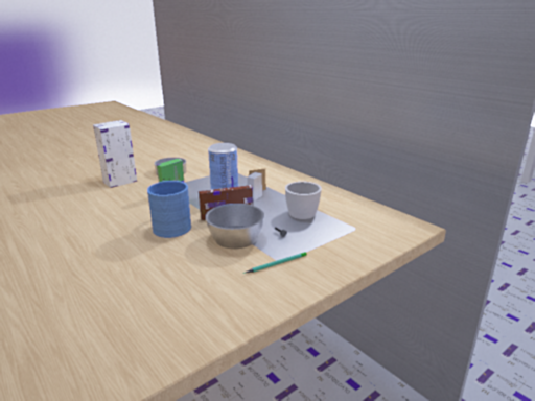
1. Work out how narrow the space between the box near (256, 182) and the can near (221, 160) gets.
~1.0in
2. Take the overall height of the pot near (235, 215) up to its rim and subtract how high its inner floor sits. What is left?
~1.6in
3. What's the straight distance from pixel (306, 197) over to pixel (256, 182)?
~6.0in
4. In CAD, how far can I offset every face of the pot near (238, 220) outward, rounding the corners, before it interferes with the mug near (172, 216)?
~1.8in
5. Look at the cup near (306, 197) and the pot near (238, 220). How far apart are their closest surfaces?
~3.2in
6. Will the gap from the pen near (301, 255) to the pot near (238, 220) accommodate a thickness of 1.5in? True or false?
true
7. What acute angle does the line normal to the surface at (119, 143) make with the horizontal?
~0°
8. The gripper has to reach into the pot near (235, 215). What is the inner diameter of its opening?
~4.1in
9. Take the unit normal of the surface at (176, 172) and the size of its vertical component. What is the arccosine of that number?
~90°
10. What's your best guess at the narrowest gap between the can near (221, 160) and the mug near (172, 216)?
~4.0in
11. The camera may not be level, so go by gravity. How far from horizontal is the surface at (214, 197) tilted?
~89°
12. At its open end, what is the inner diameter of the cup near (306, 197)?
~2.7in
